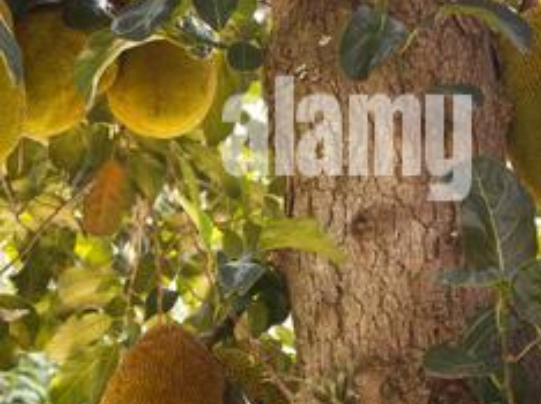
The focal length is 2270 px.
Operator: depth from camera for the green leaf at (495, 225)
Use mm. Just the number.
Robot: 3308
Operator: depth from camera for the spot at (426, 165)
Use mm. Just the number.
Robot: 3547
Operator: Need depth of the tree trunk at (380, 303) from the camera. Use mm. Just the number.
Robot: 3491
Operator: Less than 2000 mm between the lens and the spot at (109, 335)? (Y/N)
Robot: N
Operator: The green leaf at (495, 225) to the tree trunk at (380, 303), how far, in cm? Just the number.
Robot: 27.7
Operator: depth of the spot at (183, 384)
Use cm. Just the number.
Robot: 365.0
